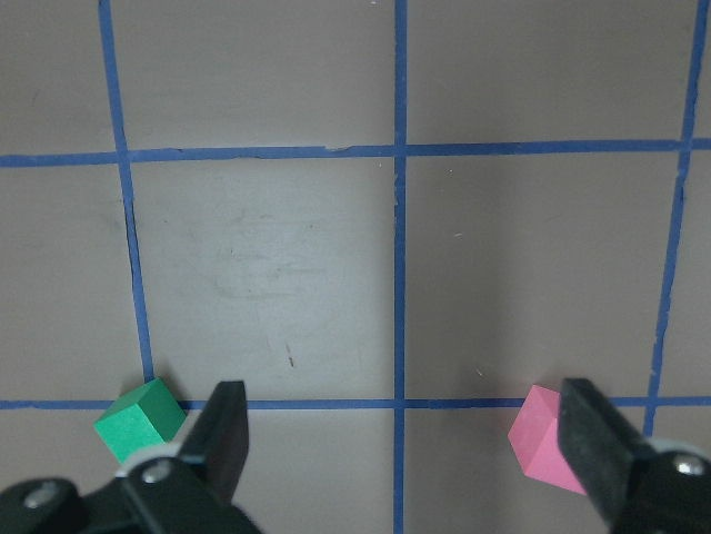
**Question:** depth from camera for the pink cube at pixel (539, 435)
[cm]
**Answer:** About 44.2 centimeters.

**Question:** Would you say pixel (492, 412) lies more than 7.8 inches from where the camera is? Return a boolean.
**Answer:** True

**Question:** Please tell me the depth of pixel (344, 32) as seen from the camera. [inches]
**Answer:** It's 16.5 inches away.

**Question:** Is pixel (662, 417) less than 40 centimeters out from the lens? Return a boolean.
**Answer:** False

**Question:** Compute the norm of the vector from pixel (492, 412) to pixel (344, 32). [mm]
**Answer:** About 363 millimeters apart.

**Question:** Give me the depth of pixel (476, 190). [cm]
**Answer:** Around 44.6 centimeters.

